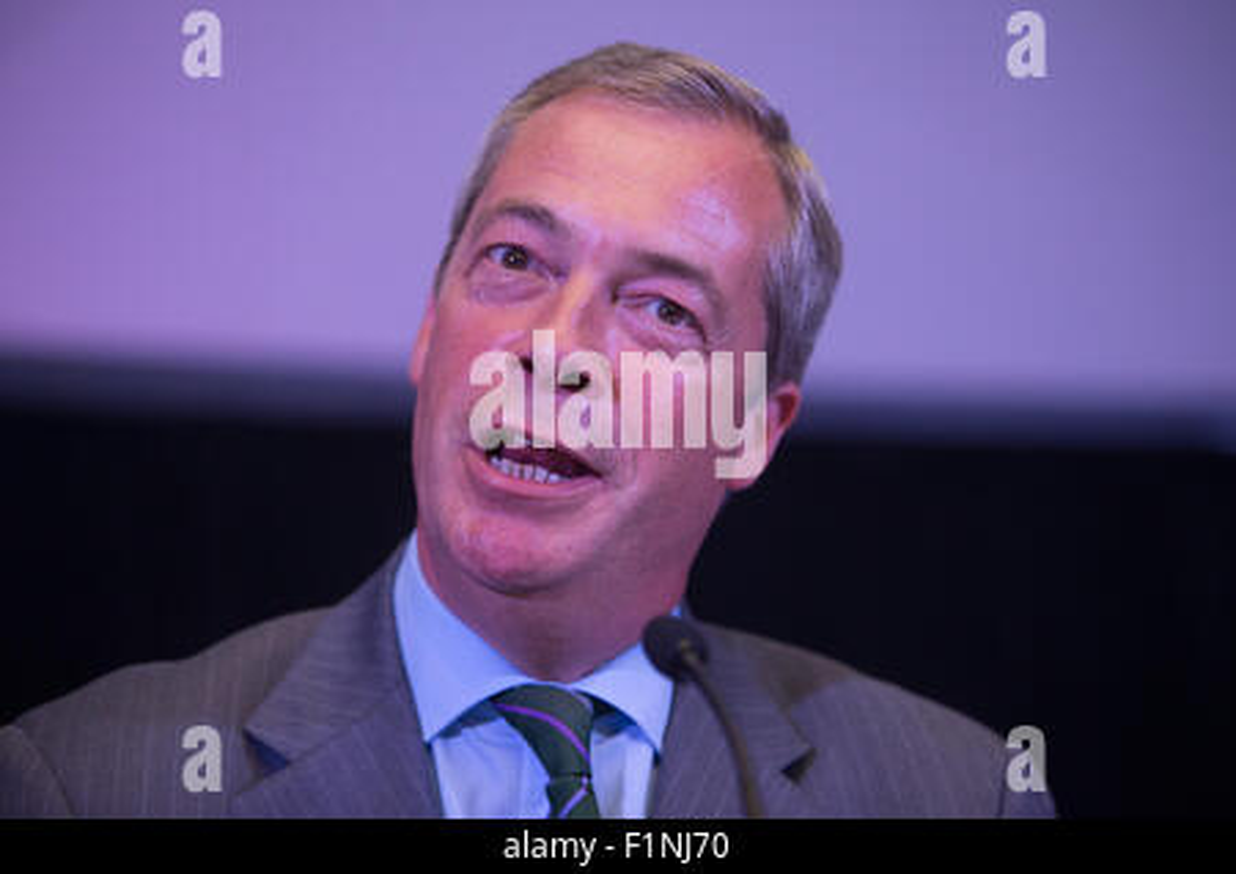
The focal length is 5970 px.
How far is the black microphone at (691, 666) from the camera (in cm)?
218.3
